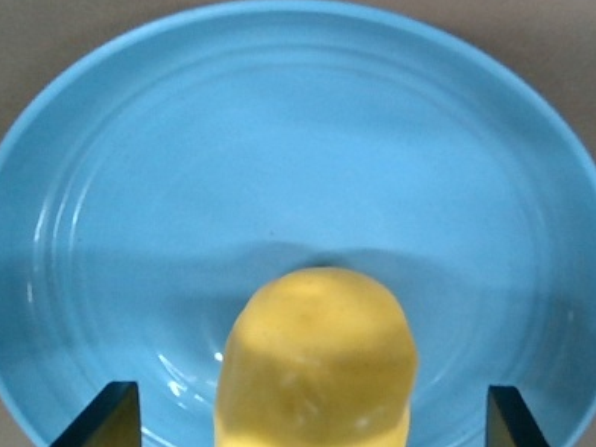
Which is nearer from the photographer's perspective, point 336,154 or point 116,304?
point 336,154

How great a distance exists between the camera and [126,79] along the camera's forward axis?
0.17m

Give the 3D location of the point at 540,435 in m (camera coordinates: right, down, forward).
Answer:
(0.051, 0.044, 0.121)

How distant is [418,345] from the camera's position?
20.1cm

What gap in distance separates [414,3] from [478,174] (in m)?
0.05

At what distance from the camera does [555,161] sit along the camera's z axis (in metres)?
0.16

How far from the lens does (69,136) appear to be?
174mm

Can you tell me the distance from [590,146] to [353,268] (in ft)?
0.28

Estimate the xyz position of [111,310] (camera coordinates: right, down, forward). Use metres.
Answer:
(-0.061, 0.029, 0.205)

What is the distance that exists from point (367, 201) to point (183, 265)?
0.06m

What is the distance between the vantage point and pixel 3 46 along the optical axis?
0.18 meters

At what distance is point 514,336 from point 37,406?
162 millimetres

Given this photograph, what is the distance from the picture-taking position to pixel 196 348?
21.0 centimetres

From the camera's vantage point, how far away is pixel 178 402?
21.9cm

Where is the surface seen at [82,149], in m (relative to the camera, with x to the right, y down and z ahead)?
(-0.063, -0.022, 0.179)

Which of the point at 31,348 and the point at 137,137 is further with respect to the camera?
the point at 31,348

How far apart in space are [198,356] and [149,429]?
0.04m

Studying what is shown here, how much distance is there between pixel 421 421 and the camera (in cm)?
21.2

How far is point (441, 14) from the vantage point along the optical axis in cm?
16.1

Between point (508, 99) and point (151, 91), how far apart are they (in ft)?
0.33

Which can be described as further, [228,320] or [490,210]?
[228,320]
